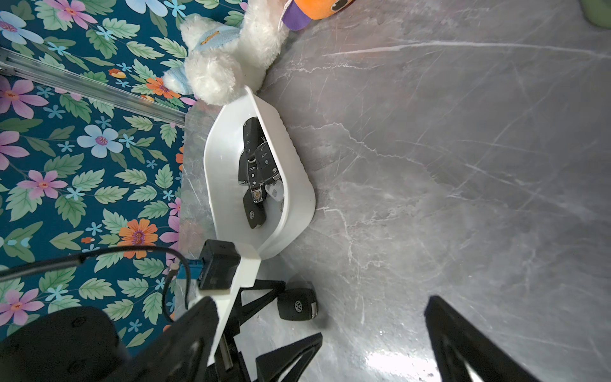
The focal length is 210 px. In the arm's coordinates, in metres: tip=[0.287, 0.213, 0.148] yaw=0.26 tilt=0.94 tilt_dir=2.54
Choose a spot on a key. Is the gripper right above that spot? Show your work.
Key: at (296, 306)
Spot straight below the gripper: (415, 270)
Error right in the image ≈ -0.138 m
Error up in the image ≈ -0.052 m
Image right, in the arm's axes = (cos(yaw), sin(yaw)) = (cos(0.26), sin(0.26)) = (0.966, 0.257)
Image up, in the arm's axes = (-sin(yaw), cos(yaw)) = (-0.257, 0.966)
Move = error right × image right + error up × image up = -0.138 × (0.966, 0.257) + (-0.052) × (-0.257, 0.966) = (-0.120, -0.086) m
Target = tip + move = (0.287, 0.213) + (-0.120, -0.086) = (0.167, 0.127) m
Distance to move = √((-0.120)² + (-0.086)²) = 0.148 m
Lined up (within 0.02 m)? 0.148 ≥ 0.02, so no
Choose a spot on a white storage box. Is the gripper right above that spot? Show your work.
White storage box: at (291, 171)
Spot straight below the gripper: (415, 270)
Error right in the image ≈ -0.114 m
Error up in the image ≈ 0.097 m
Image right, in the arm's axes = (cos(yaw), sin(yaw)) = (cos(0.26), sin(0.26)) = (0.966, 0.257)
Image up, in the arm's axes = (-sin(yaw), cos(yaw)) = (-0.257, 0.966)
Move = error right × image right + error up × image up = -0.114 × (0.966, 0.257) + 0.097 × (-0.257, 0.966) = (-0.135, 0.064) m
Target = tip + move = (0.287, 0.213) + (-0.135, 0.064) = (0.152, 0.277) m
Distance to move = √((-0.135)² + 0.064²) = 0.149 m
Lined up (within 0.02 m)? 0.149 ≥ 0.02, so no
